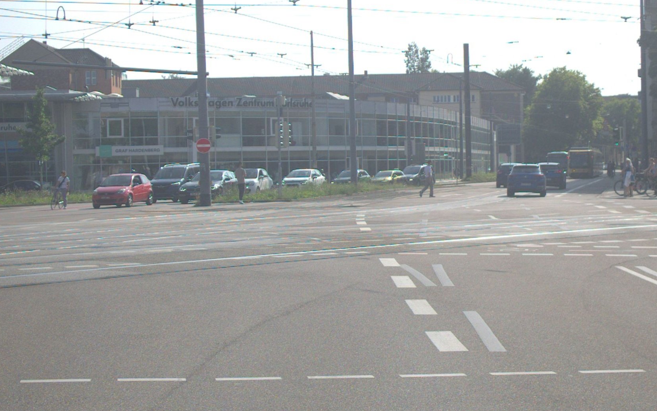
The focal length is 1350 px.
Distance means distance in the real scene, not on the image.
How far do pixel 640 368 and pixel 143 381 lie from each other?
12.7ft

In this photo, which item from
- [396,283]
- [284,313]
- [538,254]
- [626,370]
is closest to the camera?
[626,370]

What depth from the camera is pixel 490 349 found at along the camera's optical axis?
38.9 feet

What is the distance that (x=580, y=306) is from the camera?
15.3 metres

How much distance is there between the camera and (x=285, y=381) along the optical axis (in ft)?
32.9

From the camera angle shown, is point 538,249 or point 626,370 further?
point 538,249

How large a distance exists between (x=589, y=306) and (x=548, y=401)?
20.7ft

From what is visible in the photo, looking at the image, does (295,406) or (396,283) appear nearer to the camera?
(295,406)

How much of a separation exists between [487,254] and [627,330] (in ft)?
30.6

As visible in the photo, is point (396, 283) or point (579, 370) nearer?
point (579, 370)

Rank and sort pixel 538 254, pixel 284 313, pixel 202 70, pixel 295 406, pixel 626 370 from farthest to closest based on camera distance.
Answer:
pixel 202 70, pixel 538 254, pixel 284 313, pixel 626 370, pixel 295 406

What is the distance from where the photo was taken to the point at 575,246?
949 inches

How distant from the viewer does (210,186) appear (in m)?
60.5

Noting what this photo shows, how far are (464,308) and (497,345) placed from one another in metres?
3.01

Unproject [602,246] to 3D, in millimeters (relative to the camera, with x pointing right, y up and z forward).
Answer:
(4872, -727, 24108)

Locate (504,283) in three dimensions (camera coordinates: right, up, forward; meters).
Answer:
(2.30, -1.01, 17.72)

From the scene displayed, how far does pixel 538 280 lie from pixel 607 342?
19.8 feet

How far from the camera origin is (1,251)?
2359 centimetres

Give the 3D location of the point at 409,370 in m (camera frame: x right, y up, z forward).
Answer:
(0.63, -1.27, 10.54)

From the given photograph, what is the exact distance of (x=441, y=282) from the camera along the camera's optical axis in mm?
17836

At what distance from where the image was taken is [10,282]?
704 inches

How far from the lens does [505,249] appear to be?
23323 millimetres

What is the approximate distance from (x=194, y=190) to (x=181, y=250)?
35797 millimetres
